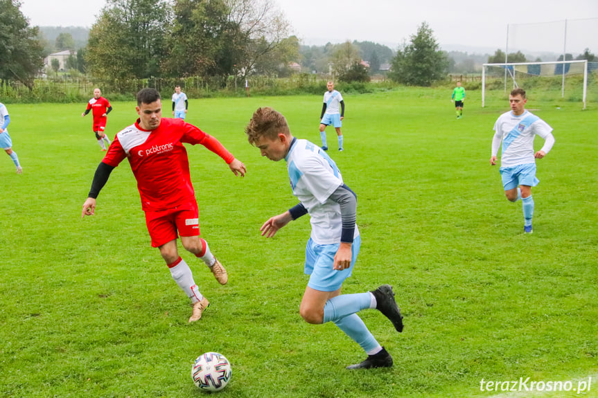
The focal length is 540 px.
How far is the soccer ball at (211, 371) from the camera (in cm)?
397.3
